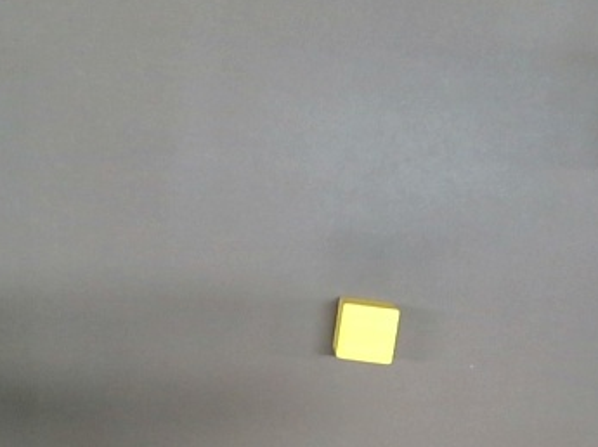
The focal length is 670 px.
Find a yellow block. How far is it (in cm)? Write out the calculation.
Pixel: (366, 333)
Edges: (362, 361), (370, 300)
Apparent span = √((370 - 362)² + (361 - 300)²) = 62 px
Real span ≈ 5.5 cm
Depth = focal length · real span / apparent span = 670 · 5.5 / 62 = 59.4 cm
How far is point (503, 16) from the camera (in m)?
0.593
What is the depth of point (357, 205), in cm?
61.2
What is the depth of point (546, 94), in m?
0.605
